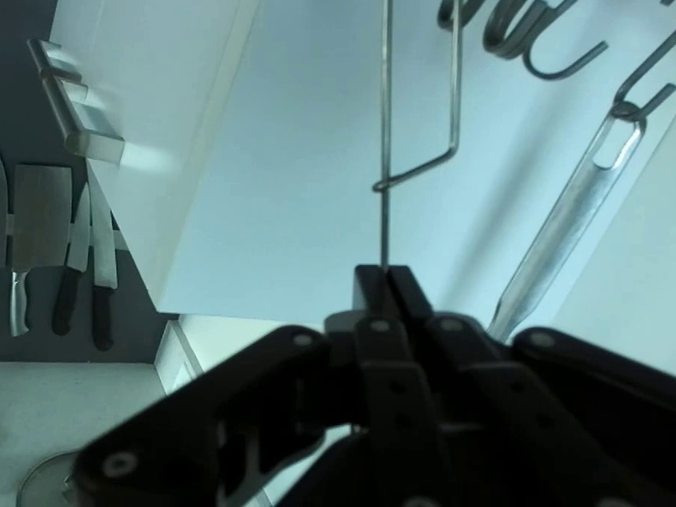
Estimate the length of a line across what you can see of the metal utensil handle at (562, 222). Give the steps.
Real span ≈ 1.9 cm
Edges: (548, 213), (582, 234)
Span in pixels = √((582 - 548)² + (234 - 213)²) = 40 px
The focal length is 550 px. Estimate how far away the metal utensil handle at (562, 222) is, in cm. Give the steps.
Depth = focal length · real span / span in pixels = 550 · 1.9 / 40 = 26.1 cm
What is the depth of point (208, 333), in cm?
93.6
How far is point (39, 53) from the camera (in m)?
0.57
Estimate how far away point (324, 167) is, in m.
0.27
